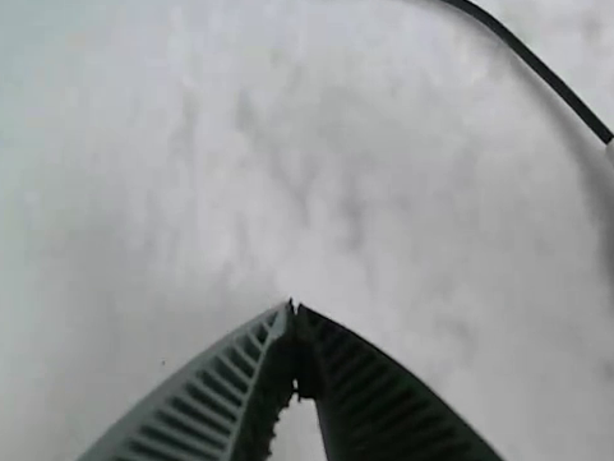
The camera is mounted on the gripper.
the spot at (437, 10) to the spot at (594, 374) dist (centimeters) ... 12
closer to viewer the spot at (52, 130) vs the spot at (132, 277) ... spot at (132, 277)
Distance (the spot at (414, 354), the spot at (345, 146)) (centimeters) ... 7
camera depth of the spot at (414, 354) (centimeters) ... 16
